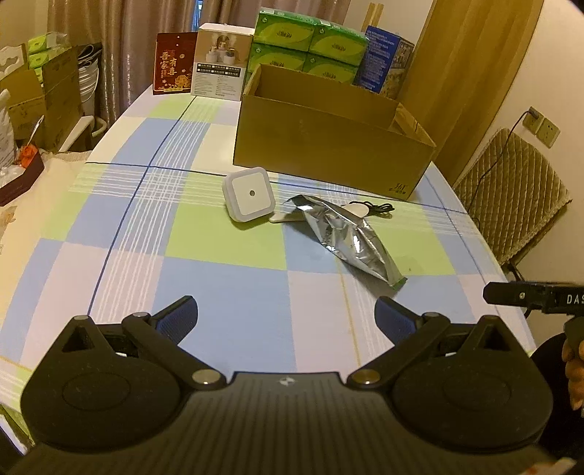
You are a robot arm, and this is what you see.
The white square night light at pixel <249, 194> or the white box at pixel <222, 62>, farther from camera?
white box
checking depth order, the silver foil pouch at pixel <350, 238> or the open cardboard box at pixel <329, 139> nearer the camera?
silver foil pouch
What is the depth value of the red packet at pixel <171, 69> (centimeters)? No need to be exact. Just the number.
53
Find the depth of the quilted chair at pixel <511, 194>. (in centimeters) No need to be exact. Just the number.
73
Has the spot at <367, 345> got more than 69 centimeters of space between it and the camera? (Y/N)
N.
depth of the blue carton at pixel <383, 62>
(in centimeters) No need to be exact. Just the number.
55
